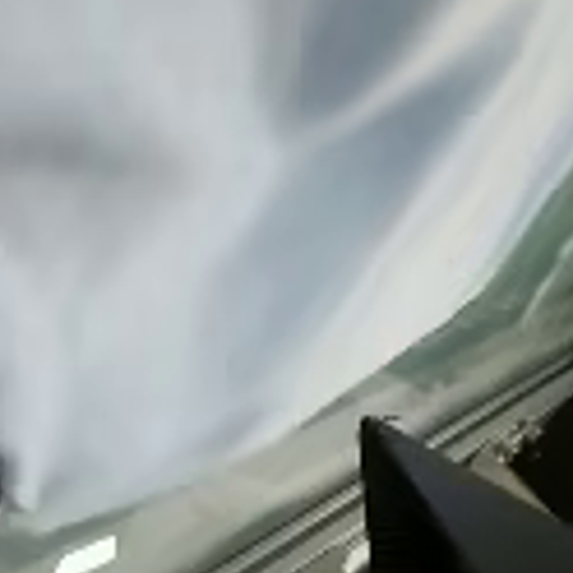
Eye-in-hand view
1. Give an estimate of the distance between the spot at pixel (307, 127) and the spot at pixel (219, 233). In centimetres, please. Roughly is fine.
2 cm
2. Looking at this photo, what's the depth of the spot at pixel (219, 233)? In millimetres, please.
178 mm
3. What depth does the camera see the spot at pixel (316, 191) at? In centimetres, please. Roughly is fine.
19 cm
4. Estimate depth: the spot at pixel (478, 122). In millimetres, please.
228 mm
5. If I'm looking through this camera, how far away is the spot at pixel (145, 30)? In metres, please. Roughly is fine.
0.13 m
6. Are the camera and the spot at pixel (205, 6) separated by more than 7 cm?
yes
